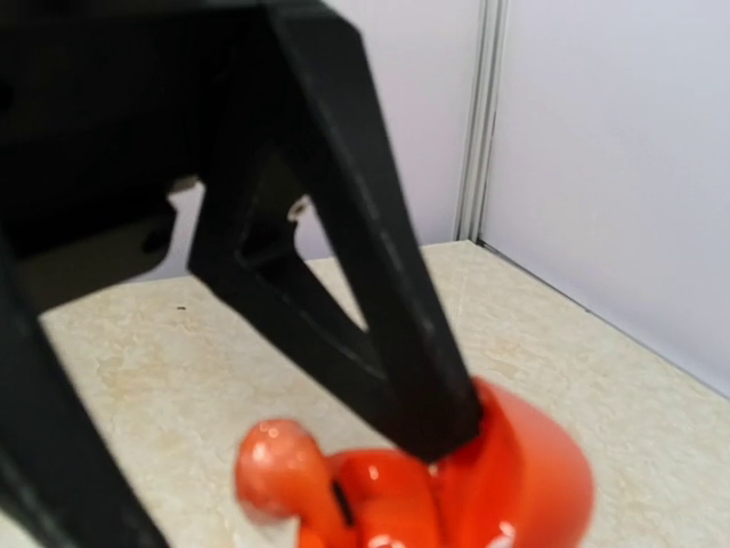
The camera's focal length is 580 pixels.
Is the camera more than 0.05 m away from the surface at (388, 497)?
yes

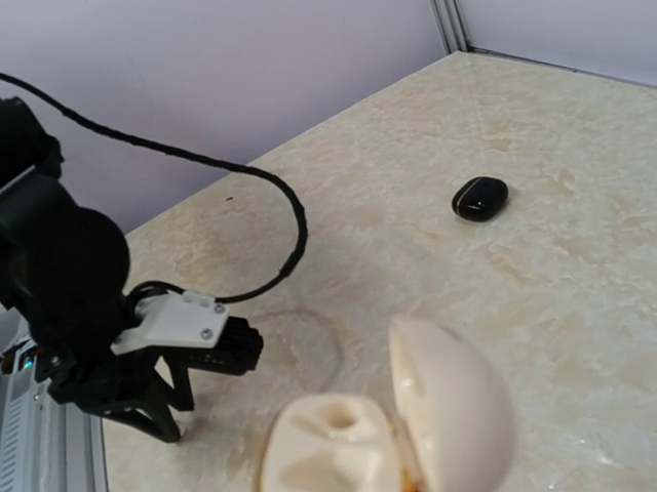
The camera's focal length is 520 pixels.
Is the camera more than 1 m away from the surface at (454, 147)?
no

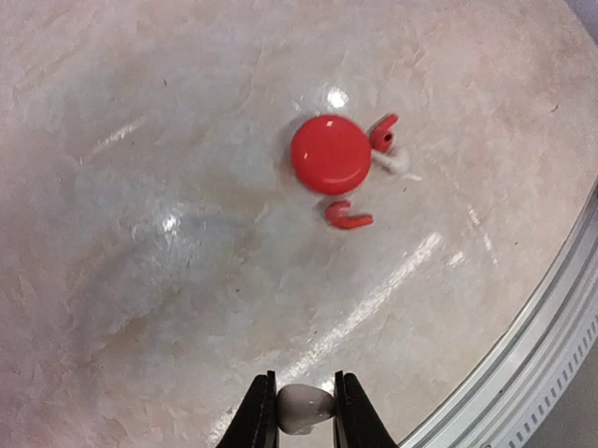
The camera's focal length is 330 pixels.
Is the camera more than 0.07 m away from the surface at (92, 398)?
yes

